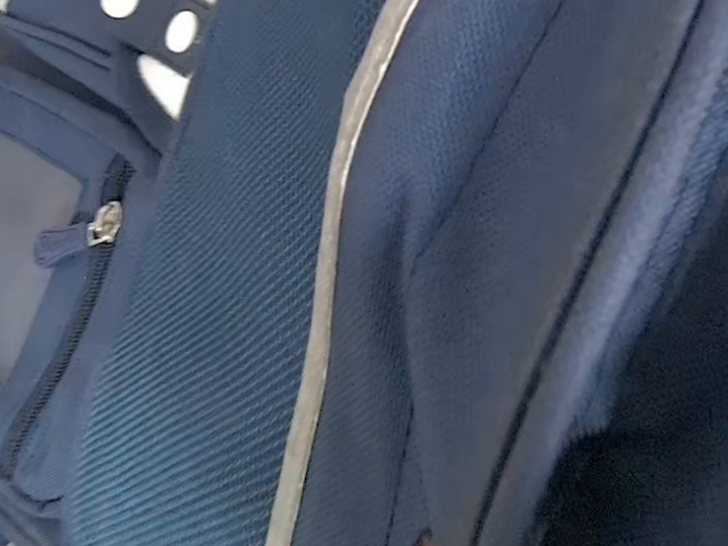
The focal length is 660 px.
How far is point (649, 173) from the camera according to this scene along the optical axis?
0.237ft

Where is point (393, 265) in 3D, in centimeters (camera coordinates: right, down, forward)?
(0.6, -0.2, 12.3)

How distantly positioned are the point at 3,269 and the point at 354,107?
18.4 centimetres

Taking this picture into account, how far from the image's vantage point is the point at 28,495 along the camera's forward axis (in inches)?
9.10

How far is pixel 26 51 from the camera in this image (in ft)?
0.829

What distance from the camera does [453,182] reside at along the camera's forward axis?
10.9 centimetres

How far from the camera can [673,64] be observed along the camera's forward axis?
0.232 feet

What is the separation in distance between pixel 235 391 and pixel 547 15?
0.355ft

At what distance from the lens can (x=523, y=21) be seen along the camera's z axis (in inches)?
4.01

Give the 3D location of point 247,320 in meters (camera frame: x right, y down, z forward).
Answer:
(-0.026, 0.010, 0.166)

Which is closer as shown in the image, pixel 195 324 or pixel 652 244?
pixel 652 244

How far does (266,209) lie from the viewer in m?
0.165

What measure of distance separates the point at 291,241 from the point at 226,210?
2.2cm

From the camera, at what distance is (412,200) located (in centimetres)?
11.4

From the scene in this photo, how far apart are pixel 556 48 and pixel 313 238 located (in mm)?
75

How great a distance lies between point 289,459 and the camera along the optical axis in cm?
14.5

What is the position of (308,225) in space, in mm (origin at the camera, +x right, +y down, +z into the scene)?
(-11, -11, 156)

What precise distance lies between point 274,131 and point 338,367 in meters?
0.061

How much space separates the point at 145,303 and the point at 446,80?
0.339 feet
